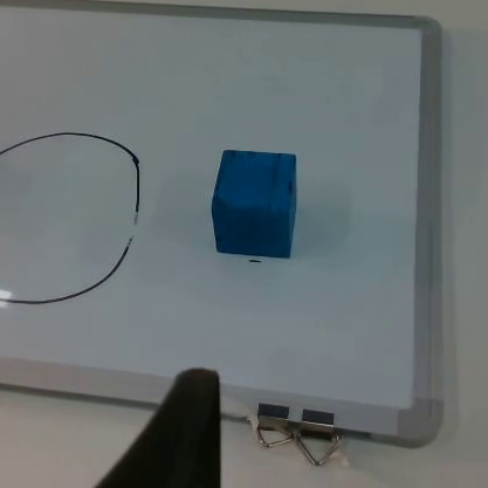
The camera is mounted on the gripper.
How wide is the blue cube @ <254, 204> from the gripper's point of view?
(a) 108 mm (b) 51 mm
b
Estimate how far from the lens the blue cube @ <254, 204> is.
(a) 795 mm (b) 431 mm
b
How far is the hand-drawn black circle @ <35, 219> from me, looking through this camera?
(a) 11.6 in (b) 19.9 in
b
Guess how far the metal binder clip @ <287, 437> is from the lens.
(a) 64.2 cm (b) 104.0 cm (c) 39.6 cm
c
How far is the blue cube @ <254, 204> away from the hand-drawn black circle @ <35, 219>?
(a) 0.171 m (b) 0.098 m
a
